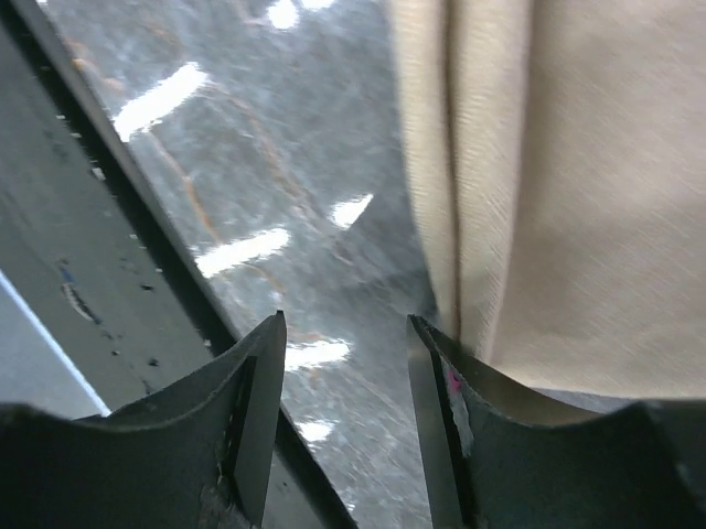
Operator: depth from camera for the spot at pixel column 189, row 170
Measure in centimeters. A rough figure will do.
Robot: 16cm
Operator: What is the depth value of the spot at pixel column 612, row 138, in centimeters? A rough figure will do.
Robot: 11cm
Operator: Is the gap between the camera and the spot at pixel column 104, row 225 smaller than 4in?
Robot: No
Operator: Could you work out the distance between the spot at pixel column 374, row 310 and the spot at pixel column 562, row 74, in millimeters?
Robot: 96mm
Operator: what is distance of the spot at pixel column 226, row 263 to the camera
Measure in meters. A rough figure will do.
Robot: 0.18m
